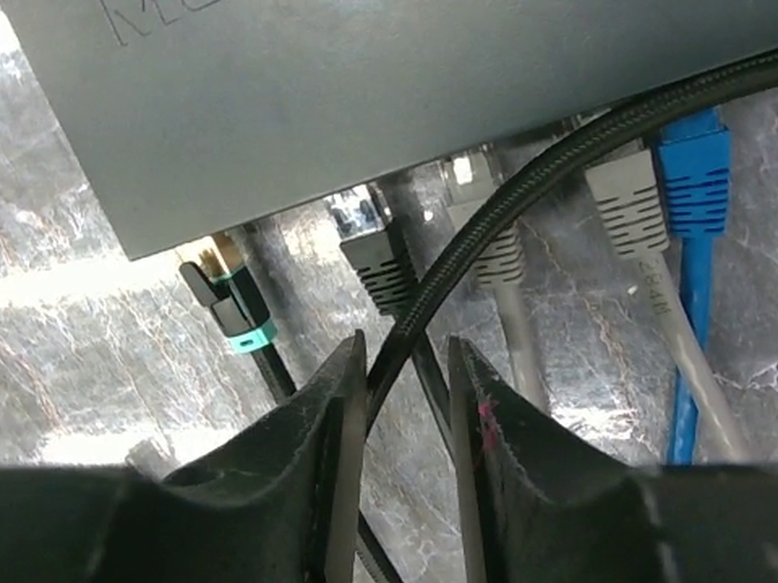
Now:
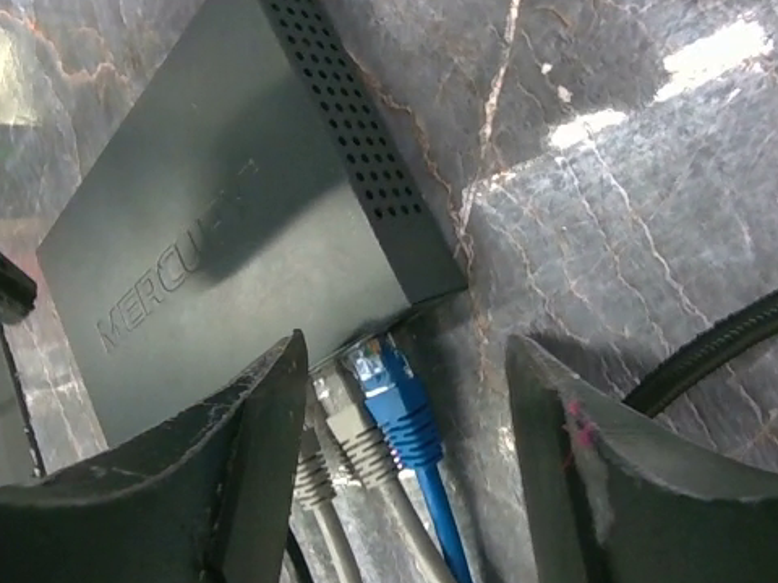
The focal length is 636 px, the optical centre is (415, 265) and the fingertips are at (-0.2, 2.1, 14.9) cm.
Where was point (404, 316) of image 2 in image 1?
out of view
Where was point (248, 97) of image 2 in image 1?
out of view
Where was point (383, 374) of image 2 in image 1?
[706, 114]
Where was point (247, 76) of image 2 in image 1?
out of view
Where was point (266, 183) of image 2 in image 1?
out of view
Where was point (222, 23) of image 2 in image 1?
out of view
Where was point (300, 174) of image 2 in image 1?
out of view
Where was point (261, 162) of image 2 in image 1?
out of view
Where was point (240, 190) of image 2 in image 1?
out of view
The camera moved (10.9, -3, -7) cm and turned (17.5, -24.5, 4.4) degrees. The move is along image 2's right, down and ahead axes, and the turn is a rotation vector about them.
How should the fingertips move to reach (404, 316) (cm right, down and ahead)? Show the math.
In image 1: out of view, so can't triangulate
Depth by eye ≈ 15.3 cm
Right of the camera = (x − centre x) × depth ÷ focal length = (404 − 415) × 15.3 ÷ 636 = -0.3 cm
Down from the camera = (y − centre y) × depth ÷ focal length = (316 − 265) × 15.3 ÷ 636 = 1.2 cm
From the fingertips = (right, down, depth) − fingertips = (-0.3, 1.2, 15.3) − (-0.2, 2.1, 14.9) = (-0.1, -0.9, 0.4) cm
Is that point where the fingertips would close? maybe
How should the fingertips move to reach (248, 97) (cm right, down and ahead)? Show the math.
In image 1: out of view, so can't triangulate
Depth by eye ≈ 16.2 cm
Right of the camera = (x − centre x) × depth ÷ focal length = (248 − 415) × 16.2 ÷ 636 = -4.3 cm
Down from the camera = (y − centre y) × depth ÷ focal length = (97 − 265) × 16.2 ÷ 636 = -4.3 cm
From the fingertips = (right, down, depth) − fingertips = (-4.3, -4.3, 16.2) − (-0.2, 2.1, 14.9) = (-4.1, -6.4, 1.3) cm
Is that point where the fingertips would close? no
